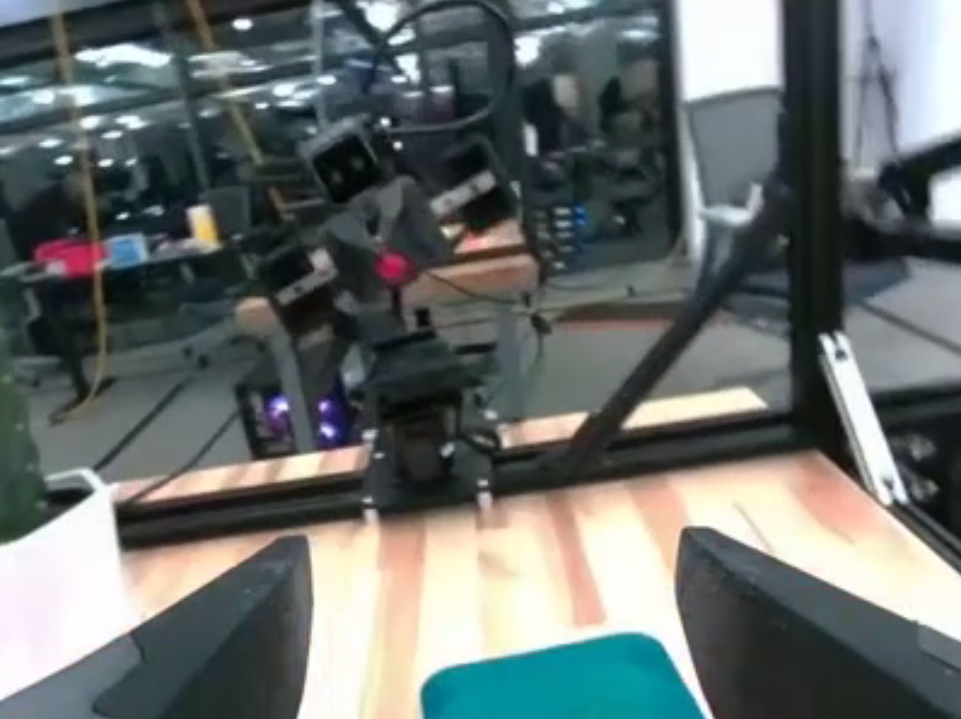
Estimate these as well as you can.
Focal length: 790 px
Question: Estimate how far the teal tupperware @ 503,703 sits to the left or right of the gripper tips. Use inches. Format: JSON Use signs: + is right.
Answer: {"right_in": 1.3}

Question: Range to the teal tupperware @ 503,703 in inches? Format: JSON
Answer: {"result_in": 16.4}

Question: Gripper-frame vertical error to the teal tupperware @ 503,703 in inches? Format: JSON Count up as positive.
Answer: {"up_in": -8.8}

